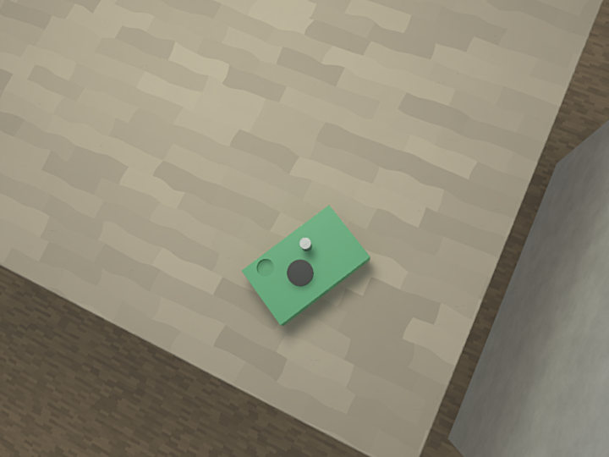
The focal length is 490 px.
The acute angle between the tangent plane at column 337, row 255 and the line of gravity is 90°.
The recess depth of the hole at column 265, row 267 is 0.8 cm.
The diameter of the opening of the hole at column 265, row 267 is 2.9 cm.
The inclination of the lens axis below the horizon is 77°.
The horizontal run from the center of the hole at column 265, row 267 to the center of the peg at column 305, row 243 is 7.6 cm.
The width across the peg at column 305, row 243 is 1.8 cm.
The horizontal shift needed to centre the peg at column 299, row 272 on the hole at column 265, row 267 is 5.8 cm.
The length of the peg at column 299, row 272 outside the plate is 0.7 cm.
